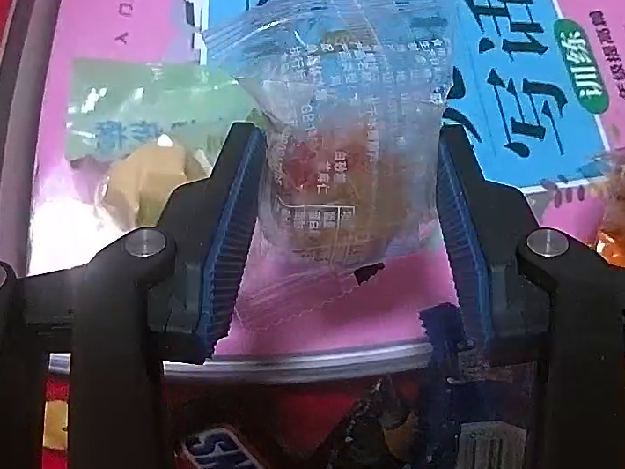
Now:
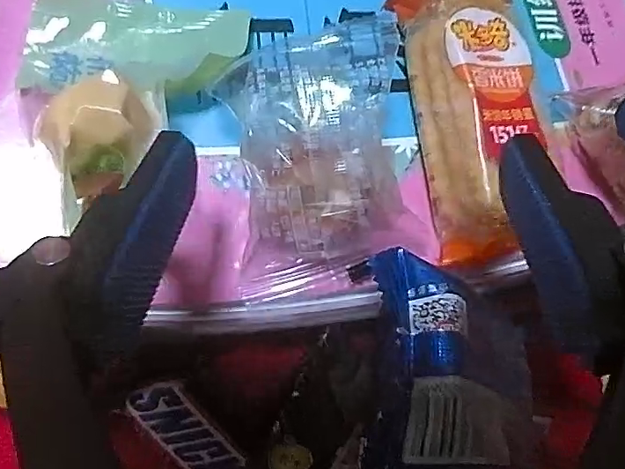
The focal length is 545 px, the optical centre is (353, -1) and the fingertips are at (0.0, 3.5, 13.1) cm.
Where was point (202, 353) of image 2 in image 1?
[259, 402]
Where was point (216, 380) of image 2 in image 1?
[271, 426]
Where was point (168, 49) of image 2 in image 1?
[211, 106]
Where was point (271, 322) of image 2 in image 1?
[326, 372]
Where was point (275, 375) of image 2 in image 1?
[328, 422]
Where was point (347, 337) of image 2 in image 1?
[397, 386]
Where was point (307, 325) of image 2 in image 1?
[360, 375]
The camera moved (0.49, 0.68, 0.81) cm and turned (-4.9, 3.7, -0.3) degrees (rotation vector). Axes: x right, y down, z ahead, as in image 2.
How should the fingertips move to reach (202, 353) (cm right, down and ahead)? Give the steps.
Match in image 1: (259, 402)
Lens distortion: too large to triangulate
Depth by eye ≈ 11.6 cm
Right of the camera ≈ -3.9 cm
Down from the camera ≈ 9.2 cm
From the fingertips = (right, down, depth) − fingertips = (-3.9, 9.2, 11.6) − (0.0, 3.5, 13.1) = (-3.9, 5.7, -1.5) cm
Between the fingers? no
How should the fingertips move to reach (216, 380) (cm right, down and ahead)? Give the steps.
Match in image 1: (271, 426)
Lens distortion: too large to triangulate
Depth by eye ≈ 11.2 cm
Right of the camera ≈ -3.5 cm
Down from the camera ≈ 9.8 cm
From the fingertips = (right, down, depth) − fingertips = (-3.5, 9.8, 11.2) − (0.0, 3.5, 13.1) = (-3.5, 6.3, -1.9) cm
Between the fingers? no
